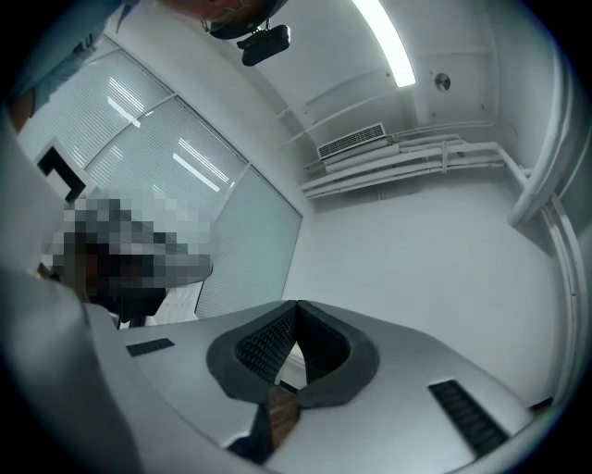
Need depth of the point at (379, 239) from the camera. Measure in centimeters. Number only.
153.6
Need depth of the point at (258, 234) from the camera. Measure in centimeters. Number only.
147.2
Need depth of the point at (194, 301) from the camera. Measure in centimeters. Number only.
57.5
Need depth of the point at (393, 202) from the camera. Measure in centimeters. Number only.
164.7
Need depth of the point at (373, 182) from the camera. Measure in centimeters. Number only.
168.4
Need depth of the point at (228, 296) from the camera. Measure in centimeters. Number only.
112.5
